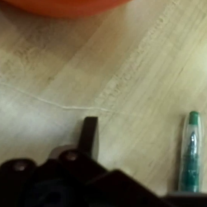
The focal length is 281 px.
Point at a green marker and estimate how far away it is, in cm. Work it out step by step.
Position in the image: (191, 152)
Edges: (180, 151), (202, 153)
Apparent span = sqrt((202 - 180)^2 + (153 - 151)^2) = 22 px
True span ≈ 1.5 cm
Distance from the camera = focal length * true span / apparent span = 281 * 1.5 / 22 = 19.2 cm
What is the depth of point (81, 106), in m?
0.168
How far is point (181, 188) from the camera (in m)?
0.172
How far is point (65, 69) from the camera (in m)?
0.168
